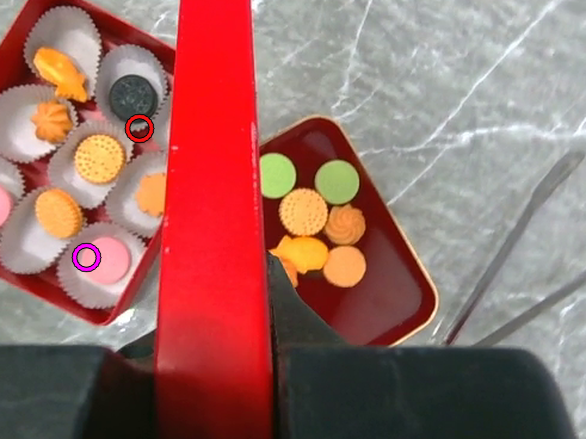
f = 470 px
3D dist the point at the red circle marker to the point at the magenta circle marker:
5 inches.
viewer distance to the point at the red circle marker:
17 inches.
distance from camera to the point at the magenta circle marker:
17 inches.
